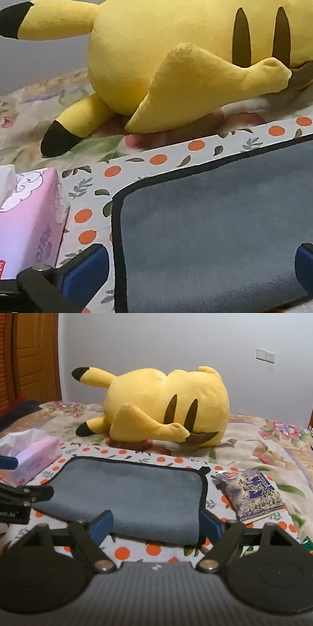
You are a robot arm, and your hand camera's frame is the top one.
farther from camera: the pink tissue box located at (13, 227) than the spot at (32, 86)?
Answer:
No.
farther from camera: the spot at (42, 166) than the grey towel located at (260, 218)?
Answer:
Yes.
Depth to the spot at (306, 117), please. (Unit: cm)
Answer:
41.8 cm from the camera.
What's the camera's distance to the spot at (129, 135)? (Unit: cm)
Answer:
About 50.7 cm.
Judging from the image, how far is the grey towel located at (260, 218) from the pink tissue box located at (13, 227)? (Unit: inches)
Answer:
The distance is about 8.3 in.
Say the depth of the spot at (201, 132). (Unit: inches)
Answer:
18.7 in.
